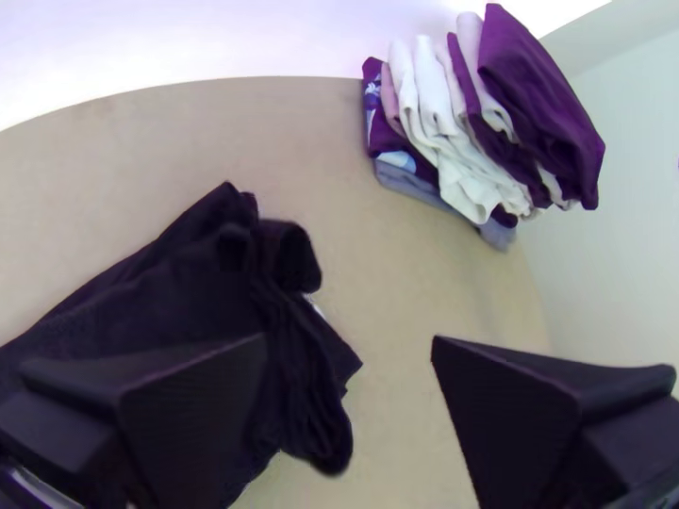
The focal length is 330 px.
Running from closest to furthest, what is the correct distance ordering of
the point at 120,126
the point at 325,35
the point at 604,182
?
the point at 120,126 → the point at 325,35 → the point at 604,182

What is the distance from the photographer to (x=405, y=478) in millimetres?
284

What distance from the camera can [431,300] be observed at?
37.6 centimetres

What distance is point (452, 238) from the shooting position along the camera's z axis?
43.5 centimetres

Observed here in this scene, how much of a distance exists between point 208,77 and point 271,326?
25.2cm

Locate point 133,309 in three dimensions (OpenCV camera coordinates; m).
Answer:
(-0.139, 0.036, 0.185)

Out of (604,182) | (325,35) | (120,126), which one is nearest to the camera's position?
(120,126)

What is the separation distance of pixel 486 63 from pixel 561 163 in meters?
0.17

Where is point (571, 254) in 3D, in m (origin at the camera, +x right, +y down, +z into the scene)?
(0.746, -0.002, 0.854)

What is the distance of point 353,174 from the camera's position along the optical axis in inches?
13.98

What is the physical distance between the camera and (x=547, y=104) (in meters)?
0.27

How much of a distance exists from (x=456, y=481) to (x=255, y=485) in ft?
0.90

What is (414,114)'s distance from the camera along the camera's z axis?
0.31 metres

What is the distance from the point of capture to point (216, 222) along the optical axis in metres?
0.24

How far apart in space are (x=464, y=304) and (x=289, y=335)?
0.27 metres

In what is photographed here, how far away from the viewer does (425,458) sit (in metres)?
0.31

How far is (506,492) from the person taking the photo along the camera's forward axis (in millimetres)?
59

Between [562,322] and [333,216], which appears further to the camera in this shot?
[562,322]

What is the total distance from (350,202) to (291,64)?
190 millimetres

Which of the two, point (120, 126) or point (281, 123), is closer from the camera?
point (120, 126)

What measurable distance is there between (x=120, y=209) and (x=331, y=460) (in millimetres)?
272

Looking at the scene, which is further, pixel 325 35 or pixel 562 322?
pixel 562 322

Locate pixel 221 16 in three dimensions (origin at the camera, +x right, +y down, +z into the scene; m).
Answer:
(-0.118, -0.236, 0.242)
